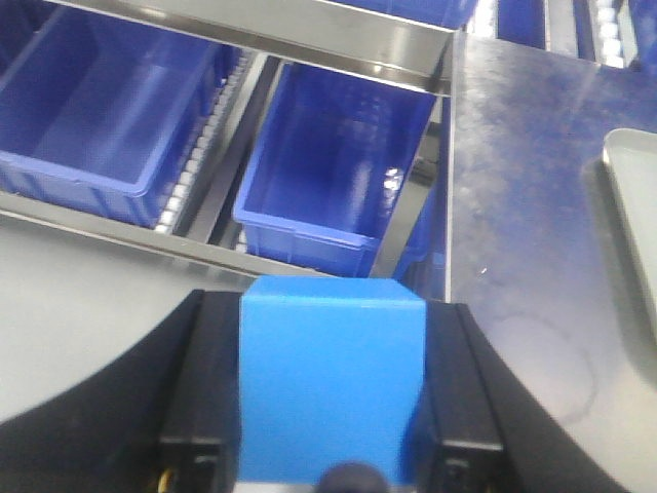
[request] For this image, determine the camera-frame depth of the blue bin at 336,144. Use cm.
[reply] 118.3 centimeters from the camera.
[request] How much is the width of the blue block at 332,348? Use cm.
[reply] Probably around 3.4 centimeters.
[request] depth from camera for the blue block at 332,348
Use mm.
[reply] 96 millimeters.
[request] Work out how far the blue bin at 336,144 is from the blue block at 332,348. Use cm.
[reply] roughly 110.7 centimeters
